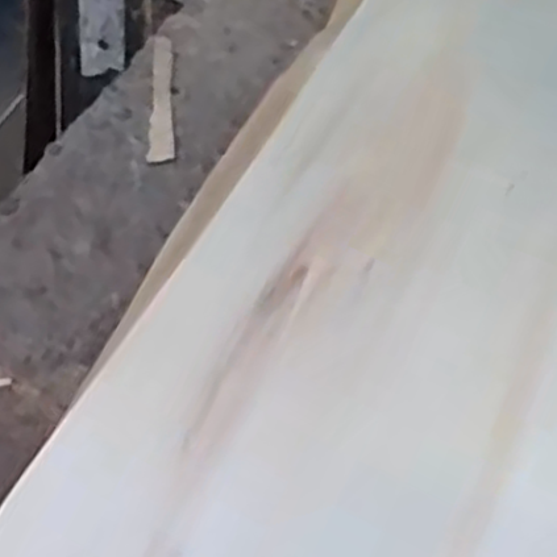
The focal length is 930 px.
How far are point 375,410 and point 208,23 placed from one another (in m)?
0.72

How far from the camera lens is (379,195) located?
0.75 m

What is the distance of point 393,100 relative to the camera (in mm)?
844

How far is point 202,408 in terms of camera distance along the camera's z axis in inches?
22.95

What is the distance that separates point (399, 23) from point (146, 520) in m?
0.60

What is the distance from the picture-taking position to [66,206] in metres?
0.88

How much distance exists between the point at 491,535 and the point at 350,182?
0.33m

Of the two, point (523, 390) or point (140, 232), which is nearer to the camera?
point (523, 390)

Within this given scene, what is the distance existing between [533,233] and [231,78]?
48.6 cm

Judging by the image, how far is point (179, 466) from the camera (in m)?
0.55

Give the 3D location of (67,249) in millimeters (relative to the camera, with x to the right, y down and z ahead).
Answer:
(-199, -27, 865)

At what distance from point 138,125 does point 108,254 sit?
0.628ft

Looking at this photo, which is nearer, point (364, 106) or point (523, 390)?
point (523, 390)

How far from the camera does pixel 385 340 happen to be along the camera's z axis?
0.63 m

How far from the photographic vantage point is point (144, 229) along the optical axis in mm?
893

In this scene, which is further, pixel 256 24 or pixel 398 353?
pixel 256 24

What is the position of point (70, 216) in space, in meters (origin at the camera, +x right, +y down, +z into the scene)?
(-0.199, -0.059, 0.877)

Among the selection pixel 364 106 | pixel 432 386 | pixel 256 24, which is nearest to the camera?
pixel 432 386

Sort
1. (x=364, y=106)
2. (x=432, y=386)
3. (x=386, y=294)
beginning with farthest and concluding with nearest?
(x=364, y=106) > (x=386, y=294) > (x=432, y=386)

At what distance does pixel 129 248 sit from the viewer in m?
0.88

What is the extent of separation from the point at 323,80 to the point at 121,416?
423mm

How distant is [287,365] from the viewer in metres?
0.61

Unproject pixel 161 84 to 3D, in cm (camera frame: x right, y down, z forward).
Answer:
(-13.4, -22.1, 105.1)
